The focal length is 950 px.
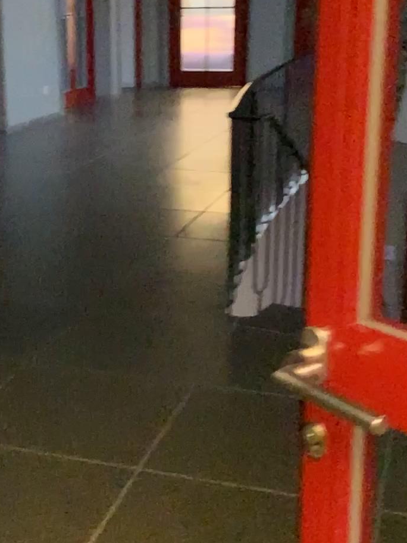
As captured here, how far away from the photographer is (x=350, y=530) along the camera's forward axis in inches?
45.7

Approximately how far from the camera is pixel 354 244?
103 cm

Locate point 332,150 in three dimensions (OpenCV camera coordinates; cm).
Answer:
(14, -13, 101)

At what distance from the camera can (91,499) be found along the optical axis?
277 centimetres

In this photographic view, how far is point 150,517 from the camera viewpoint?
106 inches

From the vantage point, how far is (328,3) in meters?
0.97

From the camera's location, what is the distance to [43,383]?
11.6 ft

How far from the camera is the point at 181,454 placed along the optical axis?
120 inches

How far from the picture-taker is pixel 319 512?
1137 mm

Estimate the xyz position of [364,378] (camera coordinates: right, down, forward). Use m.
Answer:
(0.17, 0.11, 1.01)

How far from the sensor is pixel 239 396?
351 cm
